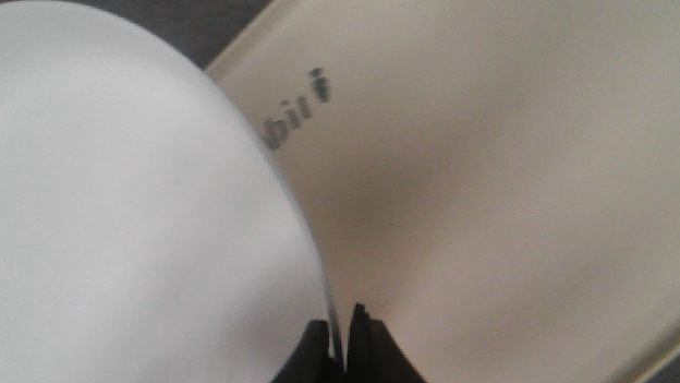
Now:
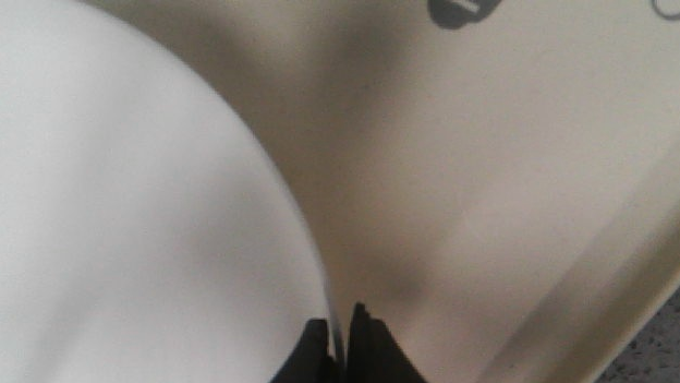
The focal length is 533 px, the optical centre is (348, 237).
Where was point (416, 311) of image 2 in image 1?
[634, 241]
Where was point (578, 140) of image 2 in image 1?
out of view
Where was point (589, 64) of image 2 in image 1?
out of view
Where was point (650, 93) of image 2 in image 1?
out of view
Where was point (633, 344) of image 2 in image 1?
out of view
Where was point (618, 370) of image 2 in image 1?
out of view
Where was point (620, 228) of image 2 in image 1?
out of view
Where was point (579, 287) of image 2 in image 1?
out of view
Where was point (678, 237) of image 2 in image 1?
out of view
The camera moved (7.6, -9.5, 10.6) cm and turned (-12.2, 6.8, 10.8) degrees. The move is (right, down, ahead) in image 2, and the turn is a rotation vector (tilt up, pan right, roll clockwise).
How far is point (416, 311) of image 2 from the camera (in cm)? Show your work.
In image 1: (634, 241)
Lens distortion: small
Corrected for the turn = (634, 241) rotated by (12.2, -6.8, -10.8) degrees = (550, 82)
Disparity in y = 82 - 311 = -229 px
Pixels from centre = 82 - 237 = -155 px
Depth = (focal length · move down - pixels from centre · move ahead) / disparity = (533 · (-9.5) - (-155) · 10.6) / (-229) = (-5063.5 - (-1643)) / (-229) = -3420.5 / (-229) = 14.9 cm
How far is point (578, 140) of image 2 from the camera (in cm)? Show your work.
In image 1: out of view, so can't triangulate
Depth by eye ≈ 13.8 cm
